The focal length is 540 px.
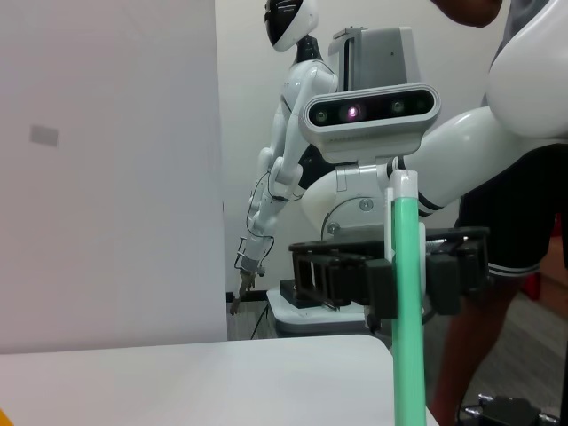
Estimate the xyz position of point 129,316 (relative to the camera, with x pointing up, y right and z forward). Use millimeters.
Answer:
(-127, -186, 678)

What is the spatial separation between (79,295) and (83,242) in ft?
0.22

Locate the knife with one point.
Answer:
[406, 294]

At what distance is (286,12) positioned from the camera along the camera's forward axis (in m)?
1.83

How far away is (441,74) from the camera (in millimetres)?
2607

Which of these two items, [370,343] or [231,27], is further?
[231,27]

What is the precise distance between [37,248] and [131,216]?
0.11 m

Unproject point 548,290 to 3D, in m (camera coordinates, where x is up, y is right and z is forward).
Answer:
(-0.370, 1.325, 2.672)

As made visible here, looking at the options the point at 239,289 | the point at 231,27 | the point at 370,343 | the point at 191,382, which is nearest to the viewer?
the point at 191,382

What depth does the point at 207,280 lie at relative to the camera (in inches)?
26.99

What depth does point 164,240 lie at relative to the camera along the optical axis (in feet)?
2.19

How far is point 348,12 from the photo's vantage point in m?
2.46

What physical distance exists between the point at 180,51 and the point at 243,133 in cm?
177.7

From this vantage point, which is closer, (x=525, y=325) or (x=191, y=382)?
(x=191, y=382)

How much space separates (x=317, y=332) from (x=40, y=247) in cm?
145.0

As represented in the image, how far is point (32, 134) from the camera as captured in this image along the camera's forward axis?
0.61m

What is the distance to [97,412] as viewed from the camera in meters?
0.53

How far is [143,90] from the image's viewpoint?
0.62 m
